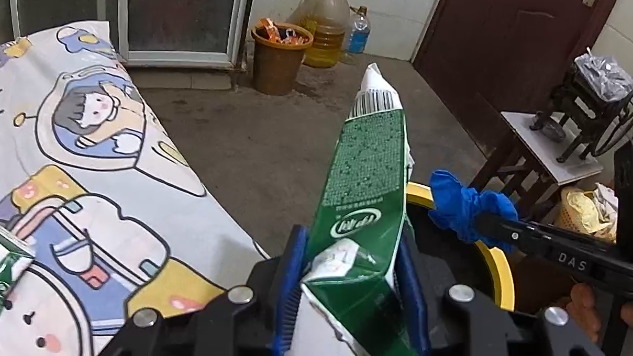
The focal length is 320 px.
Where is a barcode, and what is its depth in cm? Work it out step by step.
Pixel: (376, 99)
Edge pixels: (353, 105), (392, 97)
Apparent span = √((392 - 353)² + (105 - 97)²) = 40 px
Physical span ≈ 2.3 cm
Depth = focal length × physical span / apparent span = 320 × 2.3 / 40 = 18.4 cm
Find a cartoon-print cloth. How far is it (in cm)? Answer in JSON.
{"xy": [126, 243], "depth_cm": 21.5}
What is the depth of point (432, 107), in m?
1.758
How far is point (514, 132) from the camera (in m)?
0.927
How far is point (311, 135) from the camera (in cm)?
126.2
